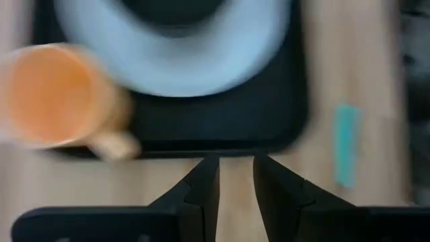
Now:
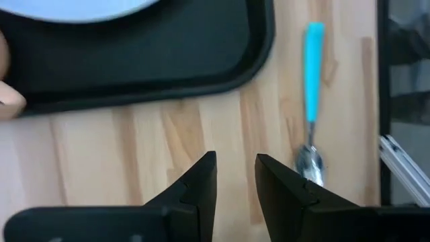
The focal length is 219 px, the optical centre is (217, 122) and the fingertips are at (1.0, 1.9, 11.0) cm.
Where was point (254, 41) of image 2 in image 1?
[297, 116]
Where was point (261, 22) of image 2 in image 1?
[304, 103]
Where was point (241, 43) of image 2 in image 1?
[287, 116]
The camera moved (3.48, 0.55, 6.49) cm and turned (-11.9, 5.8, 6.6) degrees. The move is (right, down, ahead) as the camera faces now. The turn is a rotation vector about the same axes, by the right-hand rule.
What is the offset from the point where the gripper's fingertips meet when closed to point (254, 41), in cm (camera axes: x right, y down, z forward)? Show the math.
Same point in image 1: (297, 116)
Lens distortion: small
Corrected for the turn = (297, 116) rotated by (11.9, -5.8, -6.6) degrees = (271, 63)
Disparity in y = 63 - 41 = 22 px
Pixels from centre = 63 - 122 = -59 px
Depth = (focal length · move down - pixels from centre · move ahead) / disparity = (219 · 0.55 - (-59) · 6.49) / 22 = (120.45 - (-382.91)) / 22 = 503.36 / 22 = 22.9 cm
Right of the camera ≈ 4.0 cm
Down from the camera ≈ -8.6 cm
Offset = (right, down, depth) - fingertips = (4.0, -8.6, 22.9) - (1.0, 1.9, 11.0) = (3.0, -10.5, 11.9) cm
Would closing now pinch that exact spot? no
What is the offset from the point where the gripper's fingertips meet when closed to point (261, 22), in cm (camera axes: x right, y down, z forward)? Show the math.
Same point in image 1: (304, 103)
Lens distortion: small
Corrected for the turn = (304, 103) rotated by (11.9, -5.8, -6.6) degrees = (277, 48)
Disparity in y = 48 - 22 = 26 px
Pixels from centre = 48 - 122 = -74 px
Depth = (focal length · move down - pixels from centre · move ahead) / disparity = (219 · 0.55 - (-74) · 6.49) / 26 = (120.45 - (-480.26)) / 26 = 600.71 / 26 = 23.1 cm
Right of the camera ≈ 4.7 cm
Down from the camera ≈ -10.7 cm
Offset = (right, down, depth) - fingertips = (4.7, -10.7, 23.1) - (1.0, 1.9, 11.0) = (3.7, -12.6, 12.1) cm
Would closing now pinch that exact spot? no
